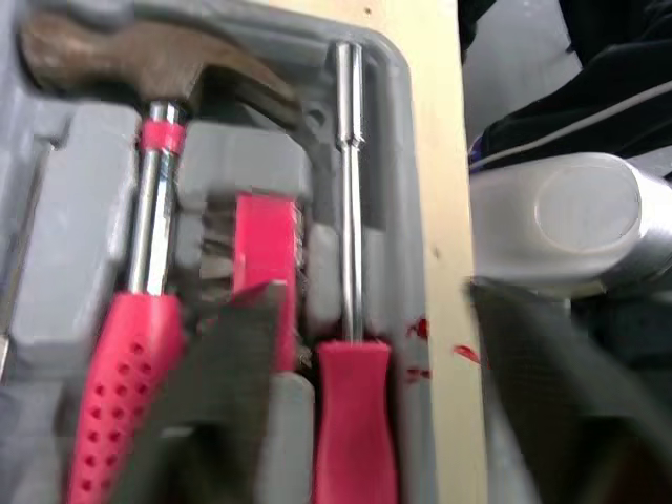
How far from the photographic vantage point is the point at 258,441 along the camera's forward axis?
8.5cm

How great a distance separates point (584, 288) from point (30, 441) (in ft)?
0.808

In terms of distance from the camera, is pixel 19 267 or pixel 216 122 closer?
pixel 19 267

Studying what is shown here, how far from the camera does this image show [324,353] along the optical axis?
10.4 cm

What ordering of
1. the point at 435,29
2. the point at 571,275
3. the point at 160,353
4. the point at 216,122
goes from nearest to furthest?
the point at 160,353
the point at 216,122
the point at 435,29
the point at 571,275

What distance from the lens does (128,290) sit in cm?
10.0

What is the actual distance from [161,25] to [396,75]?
7.1 centimetres

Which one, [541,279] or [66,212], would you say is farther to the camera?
[541,279]

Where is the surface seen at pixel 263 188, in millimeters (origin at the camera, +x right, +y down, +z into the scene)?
(-20, -18, 112)

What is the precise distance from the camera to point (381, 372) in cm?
10.5

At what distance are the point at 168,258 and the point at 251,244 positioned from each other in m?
0.021

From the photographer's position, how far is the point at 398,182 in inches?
4.83

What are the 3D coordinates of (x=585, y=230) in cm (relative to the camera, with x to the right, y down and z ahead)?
(13.5, -1.3, 22.4)

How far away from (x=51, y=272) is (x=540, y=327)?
0.359 feet

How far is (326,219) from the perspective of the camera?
0.387ft

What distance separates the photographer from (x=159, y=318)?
0.098m

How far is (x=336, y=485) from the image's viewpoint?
3.81 inches

